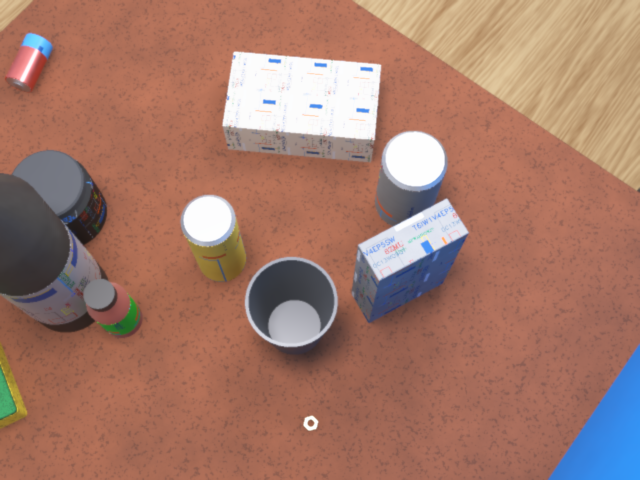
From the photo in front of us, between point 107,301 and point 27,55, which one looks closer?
point 107,301

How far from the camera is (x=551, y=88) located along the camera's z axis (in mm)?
1911

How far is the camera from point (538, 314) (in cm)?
91.3

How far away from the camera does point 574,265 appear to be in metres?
0.931

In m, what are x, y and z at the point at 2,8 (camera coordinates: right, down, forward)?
(-0.749, -0.546, 1.977)

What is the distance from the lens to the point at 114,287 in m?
0.822

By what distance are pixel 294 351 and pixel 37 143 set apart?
399mm

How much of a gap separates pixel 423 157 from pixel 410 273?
0.414 ft

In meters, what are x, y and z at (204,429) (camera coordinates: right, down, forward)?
(-0.120, 0.198, 0.873)

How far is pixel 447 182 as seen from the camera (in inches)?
37.89

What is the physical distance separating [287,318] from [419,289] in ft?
0.478

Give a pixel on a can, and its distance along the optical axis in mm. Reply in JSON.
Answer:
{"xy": [214, 237], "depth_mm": 799}

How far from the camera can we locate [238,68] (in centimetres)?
93.9

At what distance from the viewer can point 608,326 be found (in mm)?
909

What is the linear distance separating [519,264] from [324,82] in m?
0.297

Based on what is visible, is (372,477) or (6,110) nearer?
(372,477)

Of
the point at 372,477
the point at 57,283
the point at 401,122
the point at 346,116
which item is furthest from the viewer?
the point at 401,122

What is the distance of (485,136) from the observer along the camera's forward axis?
98.1cm
